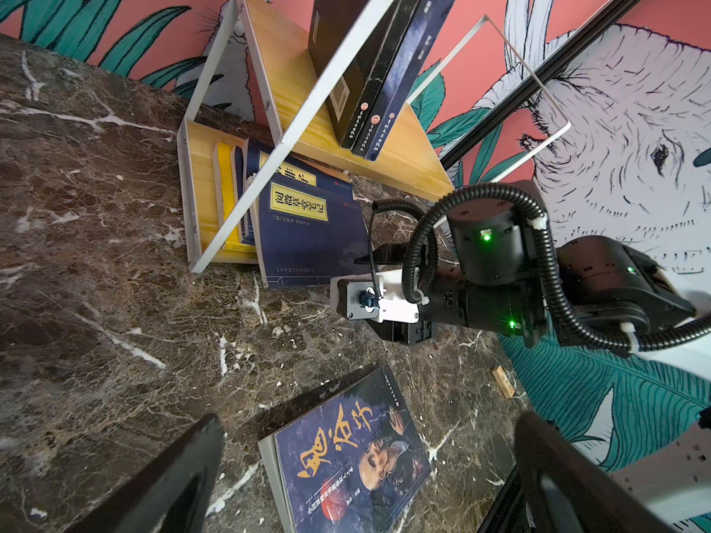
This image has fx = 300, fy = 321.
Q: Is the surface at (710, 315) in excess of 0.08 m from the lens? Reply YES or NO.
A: YES
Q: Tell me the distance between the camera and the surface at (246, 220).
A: Maybe 0.352 m.
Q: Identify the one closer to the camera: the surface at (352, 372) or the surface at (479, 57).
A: Pretty sure it's the surface at (352, 372).
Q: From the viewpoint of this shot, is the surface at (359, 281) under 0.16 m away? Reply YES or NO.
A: NO
